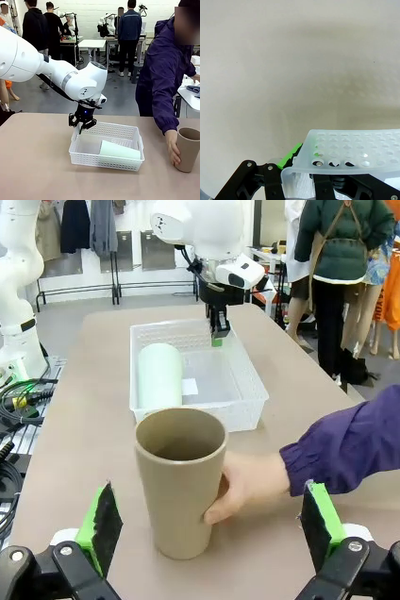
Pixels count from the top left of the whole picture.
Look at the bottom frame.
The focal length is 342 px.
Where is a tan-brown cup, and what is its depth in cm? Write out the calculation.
Position in the image: (181, 492)
Edges: (139, 477), (218, 489)
Span in pixels = sqrt((218 - 139)^2 + (489 - 477)^2) = 80 px
True span: about 7.5 cm
Distance = focal length * true span / span in pixels = 342 * 7.5 / 80 = 32.1 cm
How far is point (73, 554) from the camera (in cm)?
8.8
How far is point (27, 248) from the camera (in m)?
0.794
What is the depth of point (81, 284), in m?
3.867
